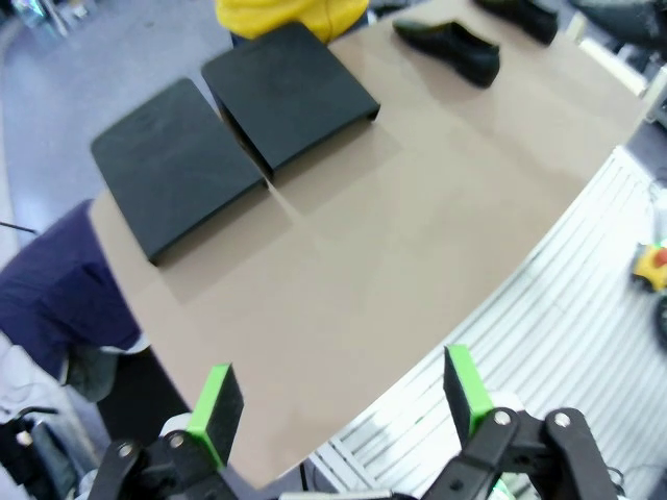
What is the direct line distance between the spot at pixel (272, 208) and the spot at pixel (161, 286) in cm? Answer in JSON. Answer: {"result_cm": 22.2}
From where this photo was taken, how far away is the spot at pixel (490, 323) in cm? Answer in JSON. Answer: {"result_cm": 65.9}
Could you check if the spot at pixel (417, 416) is closer to the camera than 40 centimetres? Answer in JSON. Answer: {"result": false}
Say whether the spot at pixel (268, 293) is located less than 80 centimetres from the camera that shot this. Answer in JSON. Answer: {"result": true}
